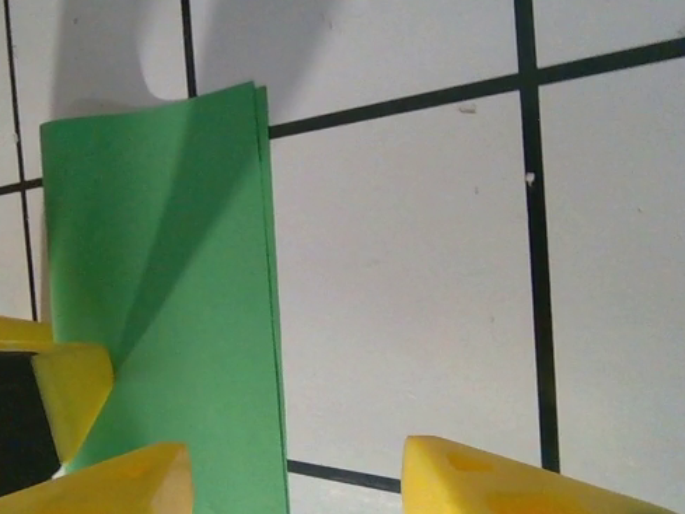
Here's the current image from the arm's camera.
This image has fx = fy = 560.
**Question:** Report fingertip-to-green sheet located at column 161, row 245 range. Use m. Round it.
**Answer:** 0.11 m

